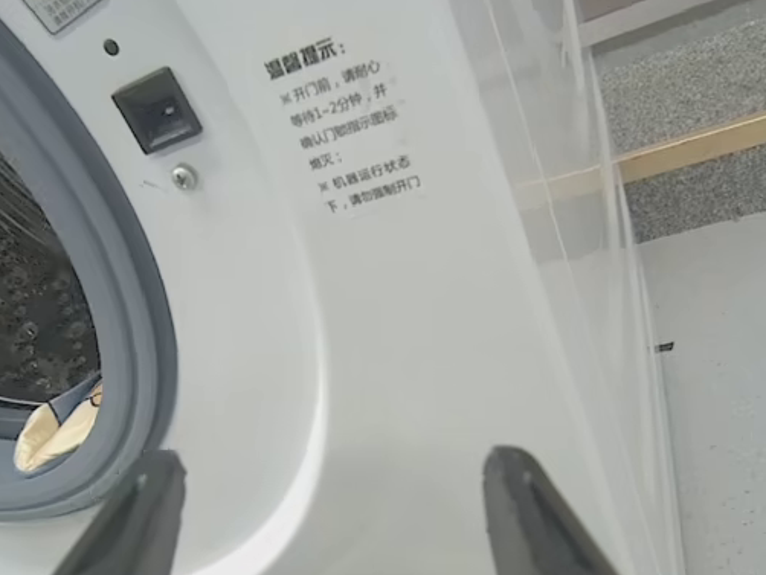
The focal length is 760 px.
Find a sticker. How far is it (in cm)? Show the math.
Location: (334, 87)
Edges: (316, 39), (379, 208)
Apparent span = sqrt((379 - 316)**2 + (208 - 39)**2) = 180 px
Physical span ~ 4.9 cm
Distance = focal length * physical span / apparent span = 760 * 4.9 / 180 = 20.7 cm
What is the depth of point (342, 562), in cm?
34.3
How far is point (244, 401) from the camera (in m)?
0.317
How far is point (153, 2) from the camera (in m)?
0.213
